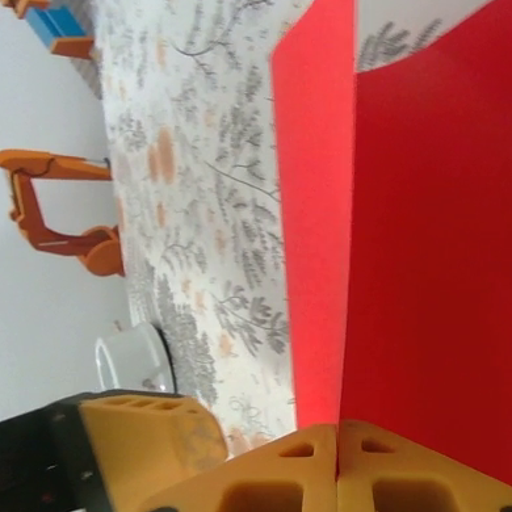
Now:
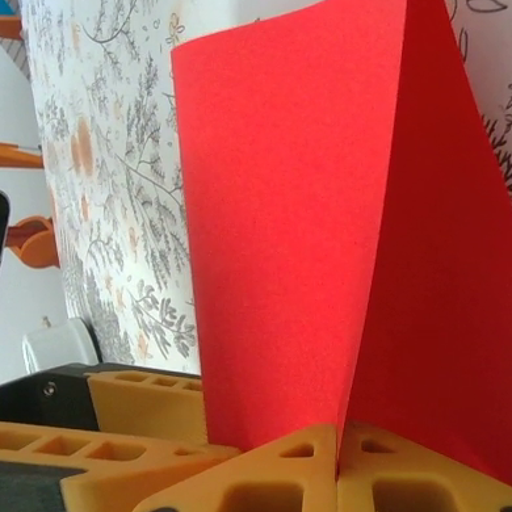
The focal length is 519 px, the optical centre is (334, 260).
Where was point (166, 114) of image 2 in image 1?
[270, 119]
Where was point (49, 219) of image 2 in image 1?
[113, 229]
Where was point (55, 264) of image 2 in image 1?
[119, 272]
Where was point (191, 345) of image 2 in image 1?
[286, 342]
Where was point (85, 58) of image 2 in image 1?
[172, 71]
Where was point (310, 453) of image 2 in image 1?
on the gripper
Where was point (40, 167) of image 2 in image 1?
[107, 179]
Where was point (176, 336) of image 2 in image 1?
[269, 333]
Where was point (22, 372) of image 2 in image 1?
[86, 376]
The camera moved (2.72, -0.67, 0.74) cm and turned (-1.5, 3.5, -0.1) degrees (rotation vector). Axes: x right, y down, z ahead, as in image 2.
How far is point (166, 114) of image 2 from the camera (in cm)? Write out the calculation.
Same point in image 1: (270, 119)
Lens distortion: small
Corrected for the turn = (270, 119) rotated by (1.5, -3.5, 0.1) degrees = (237, 103)
Disparity in x = 237 - 166 = 71 px
Pixels from centre = 237 - 334 = -97 px
Depth = (focal length * move right - pixels from centre * move ahead) / disparity = (519 * 2.72 - (-97) * 0.74) / 71 = (1411.68 - (-71.78)) / 71 = 1483.46 / 71 = 20.9 cm
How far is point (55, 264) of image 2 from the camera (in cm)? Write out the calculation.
Same point in image 1: (119, 272)
Lens distortion: small
Corrected for the turn = (119, 272) rotated by (1.5, -3.5, 0.1) degrees = (81, 258)
Disparity in x = 81 - 55 = 26 px
Pixels from centre = 81 - 334 = -253 px
Depth = (focal length * move right - pixels from centre * move ahead) / disparity = (519 * 2.72 - (-253) * 0.74) / 26 = (1411.68 - (-187.22)) / 26 = 1598.9 / 26 = 61.5 cm
